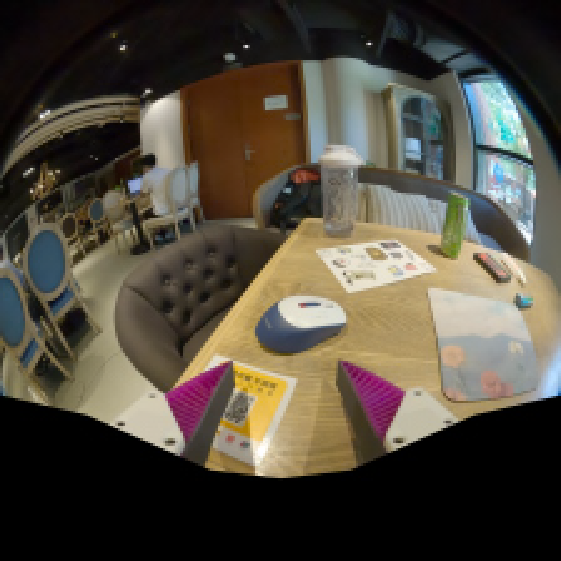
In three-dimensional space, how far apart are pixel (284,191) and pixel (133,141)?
Roughly 5.92 m.

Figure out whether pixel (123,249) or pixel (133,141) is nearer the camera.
I'd say pixel (123,249).

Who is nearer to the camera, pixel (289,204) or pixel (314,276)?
I'd say pixel (314,276).

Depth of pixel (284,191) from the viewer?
Maybe 1.34 m.

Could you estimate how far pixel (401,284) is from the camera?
About 0.33 m.

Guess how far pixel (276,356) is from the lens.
0.24 m from the camera.

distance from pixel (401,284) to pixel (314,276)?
Approximately 0.15 m.

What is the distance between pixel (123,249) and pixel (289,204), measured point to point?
It comes to 2.94 m.

